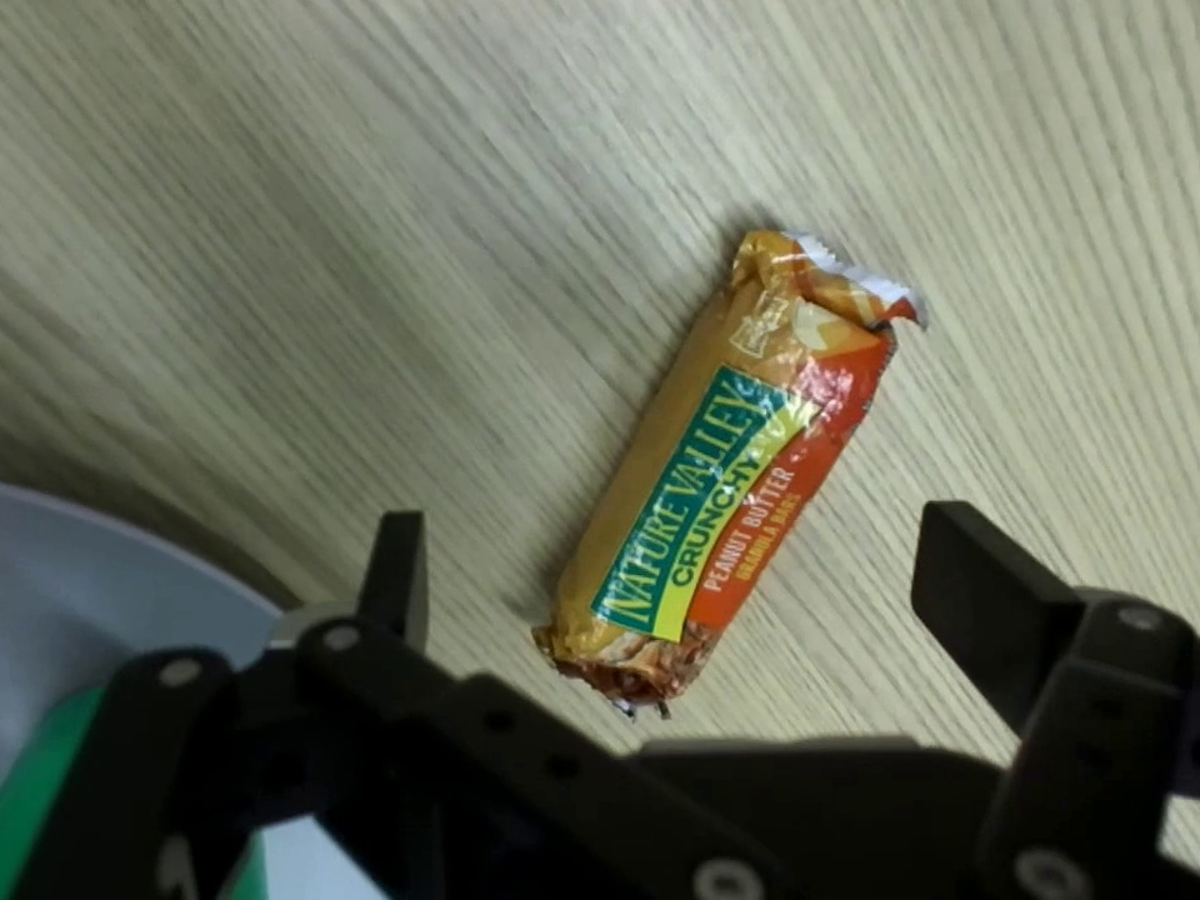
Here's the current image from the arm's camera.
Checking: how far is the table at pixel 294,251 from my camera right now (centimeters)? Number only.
19.5
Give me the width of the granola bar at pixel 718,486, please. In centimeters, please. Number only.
4.4
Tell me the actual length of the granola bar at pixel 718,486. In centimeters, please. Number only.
11.5
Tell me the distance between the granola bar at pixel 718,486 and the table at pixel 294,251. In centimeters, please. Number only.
10.6
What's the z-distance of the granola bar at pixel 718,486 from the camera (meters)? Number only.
0.205
